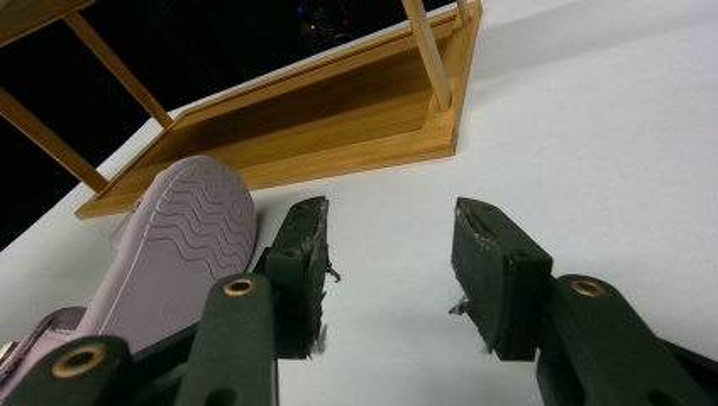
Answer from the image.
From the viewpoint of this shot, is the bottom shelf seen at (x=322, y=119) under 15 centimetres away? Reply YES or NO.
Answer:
NO
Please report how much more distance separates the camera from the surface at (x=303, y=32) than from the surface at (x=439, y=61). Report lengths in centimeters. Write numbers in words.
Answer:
One hundred thirty-nine centimetres
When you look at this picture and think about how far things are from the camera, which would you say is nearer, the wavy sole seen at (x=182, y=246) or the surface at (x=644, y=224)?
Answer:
The surface at (x=644, y=224)
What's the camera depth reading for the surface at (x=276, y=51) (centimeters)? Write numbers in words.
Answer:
One hundred sixty centimetres
